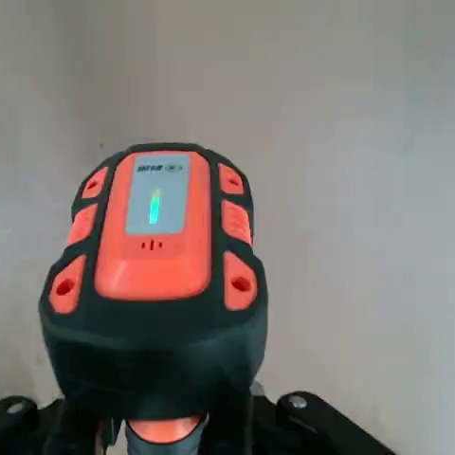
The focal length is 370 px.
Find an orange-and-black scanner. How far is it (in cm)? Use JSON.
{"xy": [154, 300], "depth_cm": 10.0}
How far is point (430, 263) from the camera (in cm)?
44.2
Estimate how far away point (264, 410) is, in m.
0.106
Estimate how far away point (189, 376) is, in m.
0.095
